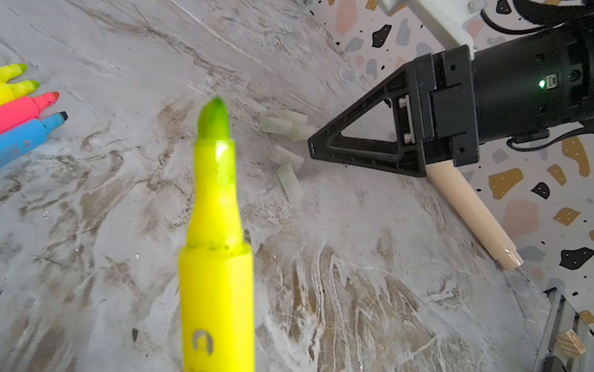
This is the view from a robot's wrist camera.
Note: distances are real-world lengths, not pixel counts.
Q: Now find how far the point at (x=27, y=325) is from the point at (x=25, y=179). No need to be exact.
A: roughly 9 cm
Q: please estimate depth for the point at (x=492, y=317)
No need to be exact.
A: roughly 46 cm
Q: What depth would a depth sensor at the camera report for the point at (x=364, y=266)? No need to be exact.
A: roughly 35 cm
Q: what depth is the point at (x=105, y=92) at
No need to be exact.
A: roughly 27 cm
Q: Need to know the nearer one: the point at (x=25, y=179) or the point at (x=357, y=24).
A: the point at (x=25, y=179)
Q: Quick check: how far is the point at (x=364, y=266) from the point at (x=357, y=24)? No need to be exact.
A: roughly 60 cm
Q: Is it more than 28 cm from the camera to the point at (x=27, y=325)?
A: no
